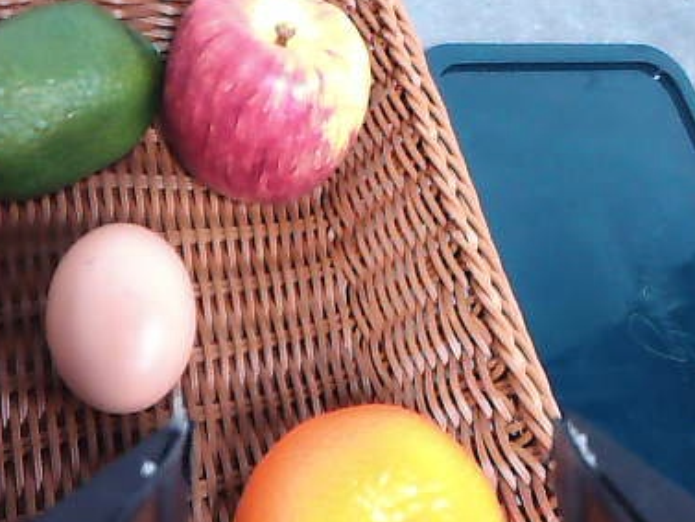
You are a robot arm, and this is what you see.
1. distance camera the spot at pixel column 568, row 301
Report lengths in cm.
35.9
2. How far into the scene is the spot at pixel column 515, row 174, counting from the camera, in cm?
38.3
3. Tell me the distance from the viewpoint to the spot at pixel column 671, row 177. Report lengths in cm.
41.3
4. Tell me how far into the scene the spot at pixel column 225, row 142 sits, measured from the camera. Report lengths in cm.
27.8
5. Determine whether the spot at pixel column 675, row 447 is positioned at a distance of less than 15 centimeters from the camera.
No
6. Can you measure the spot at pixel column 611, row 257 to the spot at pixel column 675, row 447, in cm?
8.7
